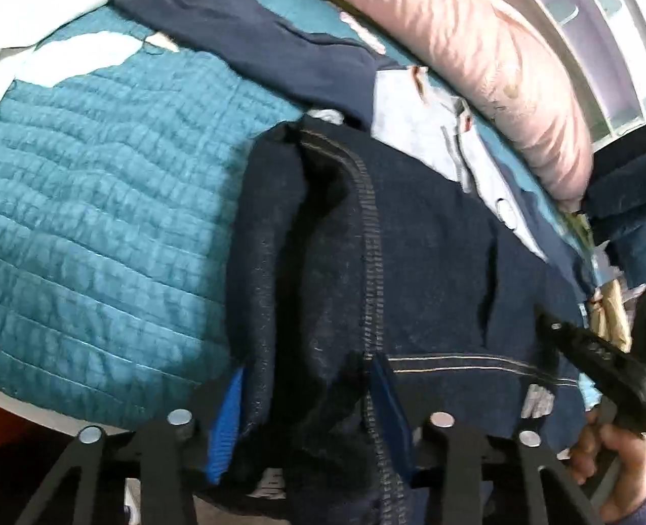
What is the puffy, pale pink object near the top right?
A pillow or cushion

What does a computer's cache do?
It keeps copies of often-used data close at hand so the computer can get to it faster.

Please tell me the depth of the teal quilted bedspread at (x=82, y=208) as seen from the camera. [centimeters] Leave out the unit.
10.1

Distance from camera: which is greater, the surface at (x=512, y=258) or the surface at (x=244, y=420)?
surface at (x=512, y=258)

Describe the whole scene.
A dark blue denim garment with pale stitching lies on a teal quilted cover, next to other navy and white clothing. Something puffy and pink is near the top, with pale shelving beyond it. Black gripper parts reach in from the bottom, and a hand holds a black object at the right.

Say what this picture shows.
Dark denim clothing lies on a bed, with black gripper parts along the bottom of the view.

